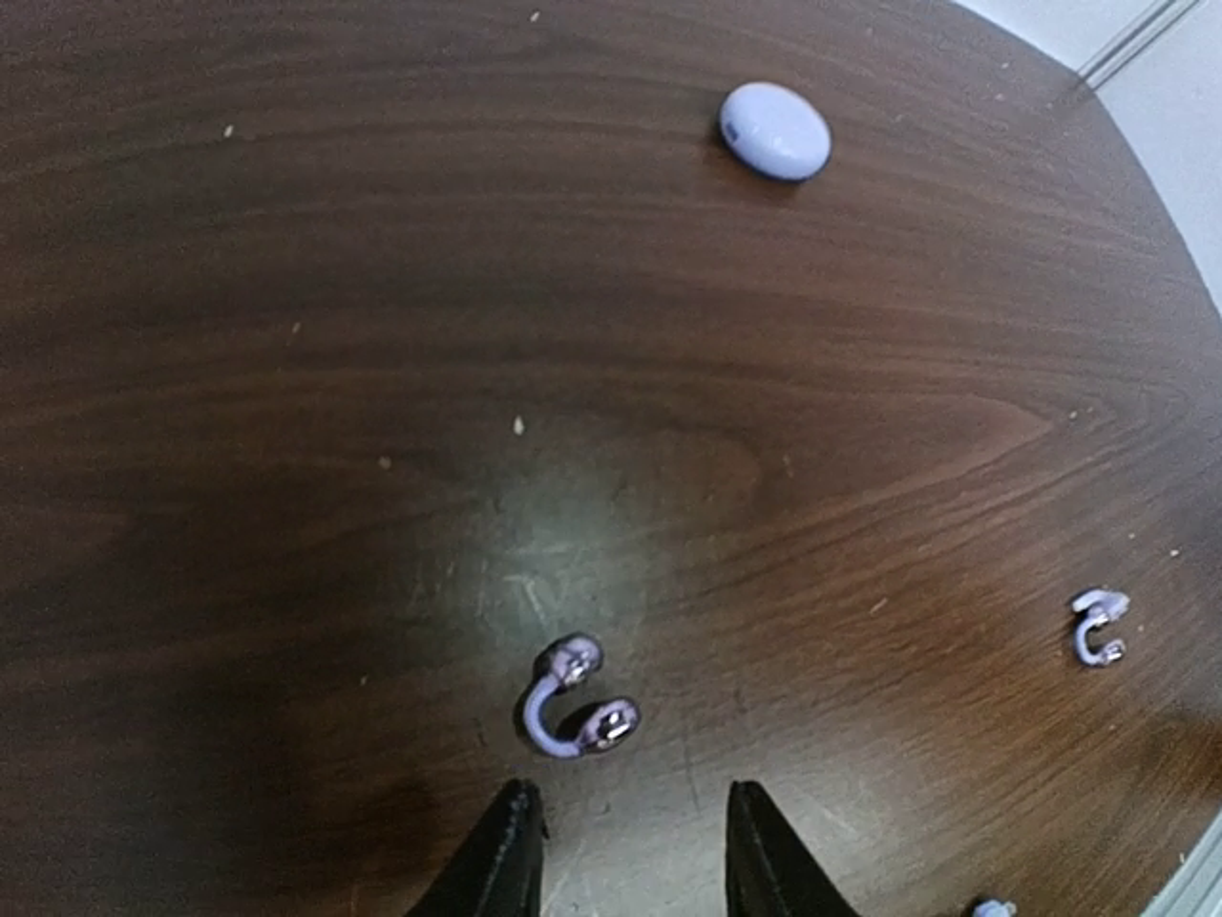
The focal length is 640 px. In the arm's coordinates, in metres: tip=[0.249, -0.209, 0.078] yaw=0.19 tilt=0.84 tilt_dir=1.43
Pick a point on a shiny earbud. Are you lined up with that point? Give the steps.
Shiny earbud: at (569, 660)
Spot straight below the gripper: (545, 770)
Gap right in the image ≈ 0.004 m
Gap up in the image ≈ 0.029 m
Image right, in the arm's axes = (cos(yaw), sin(yaw)) = (cos(0.19), sin(0.19)) = (0.982, 0.189)
Image up, in the arm's axes = (-sin(yaw), cos(yaw)) = (-0.189, 0.982)
Move = gap right · image right + gap up · image up = 0.004 · (0.982, 0.189) + 0.029 · (-0.189, 0.982) = (-0.002, 0.029) m
New position = tip + move = (0.249, -0.209) + (-0.002, 0.029) = (0.247, -0.180) m
Length of the move = √((-0.002)² + 0.029²) = 0.029 m
Lined up (within 0.02 m)? 0.029 ≥ 0.02, so no
